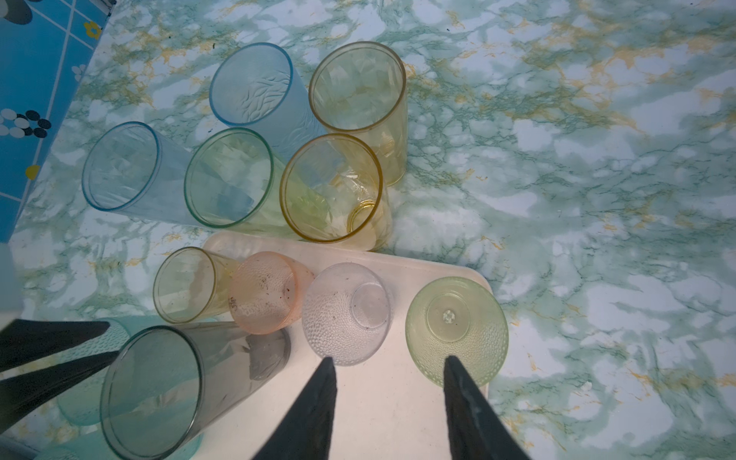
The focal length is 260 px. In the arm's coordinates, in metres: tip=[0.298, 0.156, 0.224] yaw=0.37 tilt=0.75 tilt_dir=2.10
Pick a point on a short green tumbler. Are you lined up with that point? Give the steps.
Short green tumbler: pixel (456, 330)
Where the gripper would land if it went straight down: (407, 331)
Gap right in the image ≈ 0.038 m
Gap up in the image ≈ 0.002 m
Image right, in the arm's axes = (cos(yaw), sin(yaw)) = (cos(0.37), sin(0.37)) = (0.932, 0.362)
Image up, in the arm's axes = (-sin(yaw), cos(yaw)) = (-0.362, 0.932)
Move = gap right × image right + gap up × image up = 0.038 × (0.932, 0.362) + 0.002 × (-0.362, 0.932) = (0.035, 0.016) m
Target = tip + move = (0.298, 0.156) + (0.035, 0.016) = (0.333, 0.172) m
Length of the move = √(0.035² + 0.016²) = 0.038 m
Lined up (within 0.02 m)? 0.038 ≥ 0.02, so no
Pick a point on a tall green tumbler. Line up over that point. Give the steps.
Tall green tumbler: pixel (229, 177)
Where the gripper would land if it went straight down: (407, 331)
Gap right in the image ≈ -0.167 m
Gap up in the image ≈ 0.129 m
Image right, in the arm's axes = (cos(yaw), sin(yaw)) = (cos(0.37), sin(0.37)) = (0.932, 0.362)
Image up, in the arm's axes = (-sin(yaw), cos(yaw)) = (-0.362, 0.932)
Move = gap right × image right + gap up × image up = -0.167 × (0.932, 0.362) + 0.129 × (-0.362, 0.932) = (-0.202, 0.060) m
Target = tip + move = (0.298, 0.156) + (-0.202, 0.060) = (0.096, 0.216) m
Length of the move = √((-0.202)² + 0.060²) = 0.211 m
Lined up already (within 0.02 m)? 0.211 ≥ 0.02, so no
